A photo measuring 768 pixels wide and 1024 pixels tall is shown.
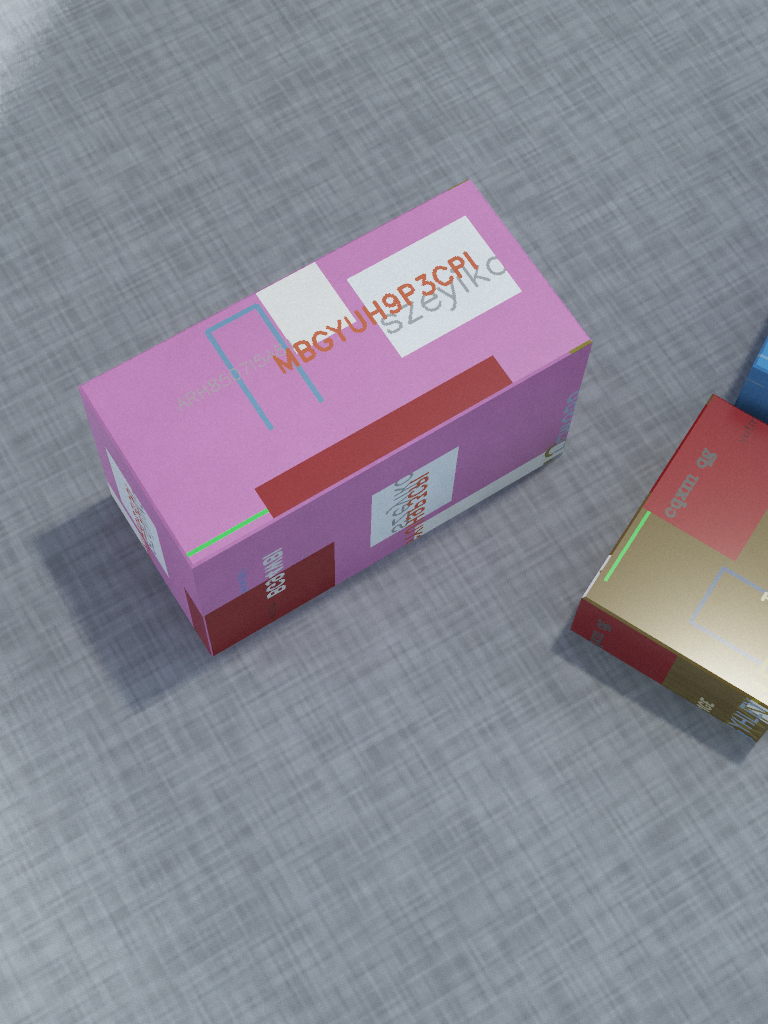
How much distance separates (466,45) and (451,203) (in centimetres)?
14.4

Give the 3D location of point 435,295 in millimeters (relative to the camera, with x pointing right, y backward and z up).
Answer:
(15, -521, 63)

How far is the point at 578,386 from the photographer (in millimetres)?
543

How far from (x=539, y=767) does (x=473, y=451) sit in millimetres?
100

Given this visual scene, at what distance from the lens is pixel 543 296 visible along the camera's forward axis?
52.2cm

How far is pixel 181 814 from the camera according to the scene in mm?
542

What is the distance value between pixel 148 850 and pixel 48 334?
0.181 meters

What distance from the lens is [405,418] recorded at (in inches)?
19.91

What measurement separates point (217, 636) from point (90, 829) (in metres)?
0.070

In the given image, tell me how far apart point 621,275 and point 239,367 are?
0.553ft

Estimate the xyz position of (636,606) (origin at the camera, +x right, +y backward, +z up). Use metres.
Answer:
(0.076, -0.537, -0.029)

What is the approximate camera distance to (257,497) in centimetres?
49.5

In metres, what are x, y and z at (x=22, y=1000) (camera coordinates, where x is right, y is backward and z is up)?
(-0.106, -0.520, -0.143)

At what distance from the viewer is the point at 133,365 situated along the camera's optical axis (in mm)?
510

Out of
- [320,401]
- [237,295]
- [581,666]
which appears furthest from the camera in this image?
[237,295]

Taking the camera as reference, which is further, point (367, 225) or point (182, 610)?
point (367, 225)

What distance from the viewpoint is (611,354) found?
1.986 feet

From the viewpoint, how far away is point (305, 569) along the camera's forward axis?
21.31 inches

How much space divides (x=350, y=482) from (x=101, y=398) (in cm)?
7.5

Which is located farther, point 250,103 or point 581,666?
point 250,103

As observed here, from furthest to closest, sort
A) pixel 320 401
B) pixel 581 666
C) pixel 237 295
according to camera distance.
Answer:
pixel 237 295, pixel 581 666, pixel 320 401

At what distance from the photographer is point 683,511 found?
0.550 m
